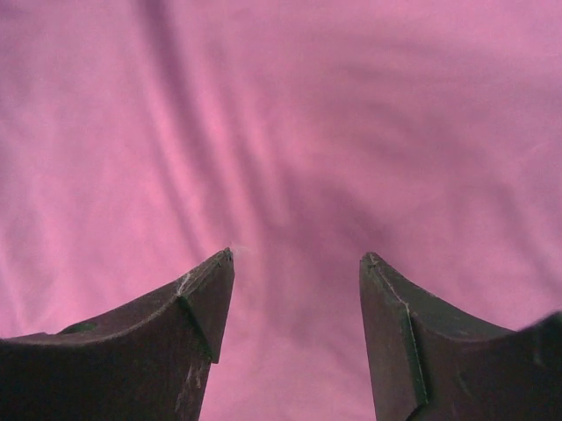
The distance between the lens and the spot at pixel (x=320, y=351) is 8.7 inches.
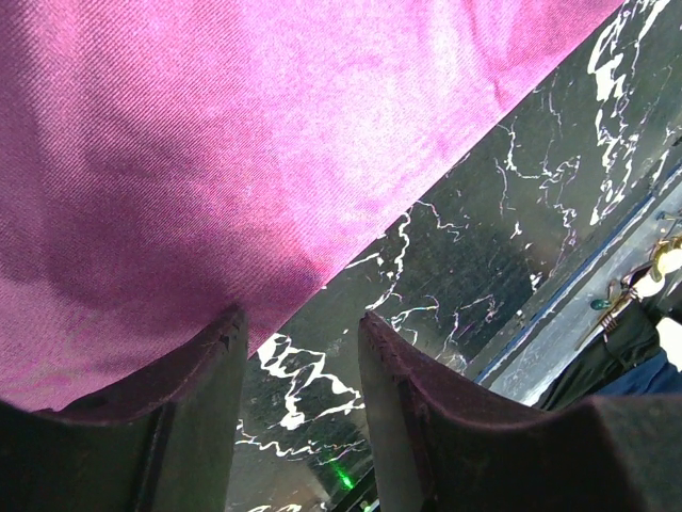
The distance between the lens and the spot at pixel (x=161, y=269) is 4.6 inches.
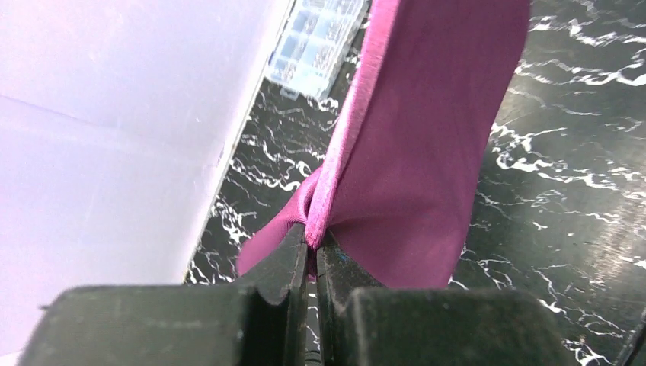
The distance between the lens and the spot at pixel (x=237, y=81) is 27.4 inches.
